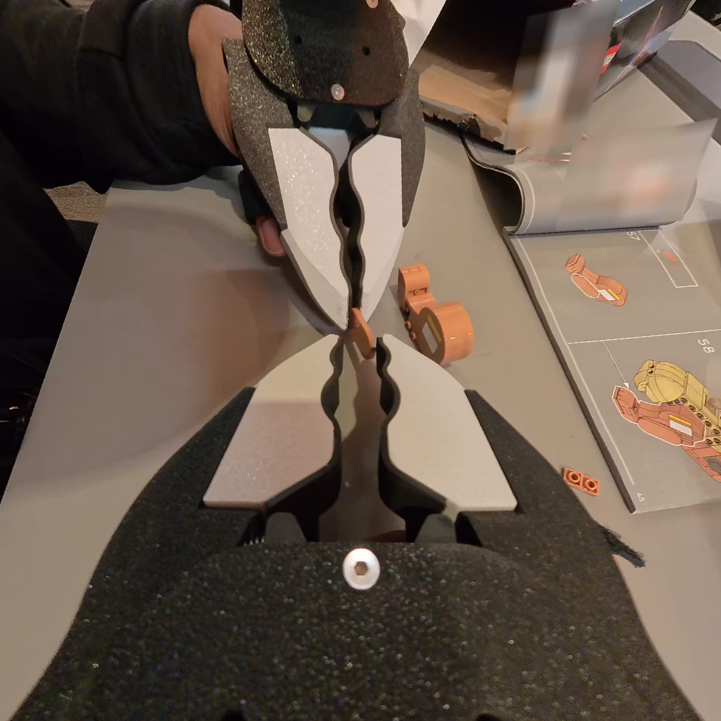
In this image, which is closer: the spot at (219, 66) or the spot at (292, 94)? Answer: the spot at (292, 94)
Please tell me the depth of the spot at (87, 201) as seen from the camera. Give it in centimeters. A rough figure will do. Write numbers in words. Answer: one hundred thirty-two centimetres
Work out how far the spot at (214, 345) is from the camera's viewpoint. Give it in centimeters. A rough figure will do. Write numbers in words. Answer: eighteen centimetres
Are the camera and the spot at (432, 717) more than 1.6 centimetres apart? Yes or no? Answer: yes
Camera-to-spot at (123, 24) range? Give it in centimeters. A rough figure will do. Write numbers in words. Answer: eighteen centimetres
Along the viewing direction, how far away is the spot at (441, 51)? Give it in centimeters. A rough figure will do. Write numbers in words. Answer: thirty-six centimetres
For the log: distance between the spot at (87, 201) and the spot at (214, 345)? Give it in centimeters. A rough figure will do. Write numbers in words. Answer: one hundred seventy-two centimetres
